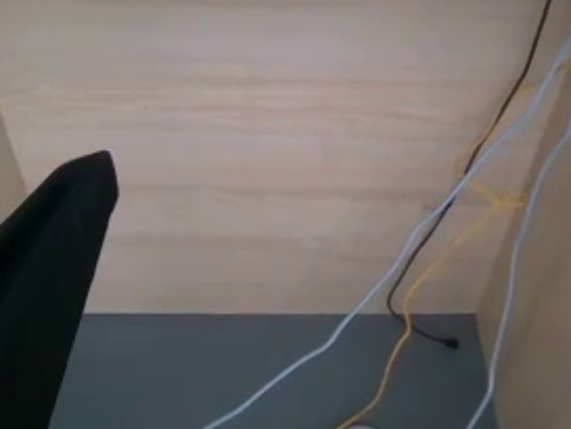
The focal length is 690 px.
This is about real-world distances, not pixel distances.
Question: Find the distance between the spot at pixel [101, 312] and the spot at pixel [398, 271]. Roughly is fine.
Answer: 53 cm

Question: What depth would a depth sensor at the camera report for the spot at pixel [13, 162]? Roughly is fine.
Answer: 95 cm

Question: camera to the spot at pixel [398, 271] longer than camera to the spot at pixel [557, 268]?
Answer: Yes

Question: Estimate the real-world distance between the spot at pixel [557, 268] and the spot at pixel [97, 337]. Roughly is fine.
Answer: 76 cm

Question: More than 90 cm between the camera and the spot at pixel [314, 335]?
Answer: Yes

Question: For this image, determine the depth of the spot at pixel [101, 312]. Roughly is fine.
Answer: 124 cm

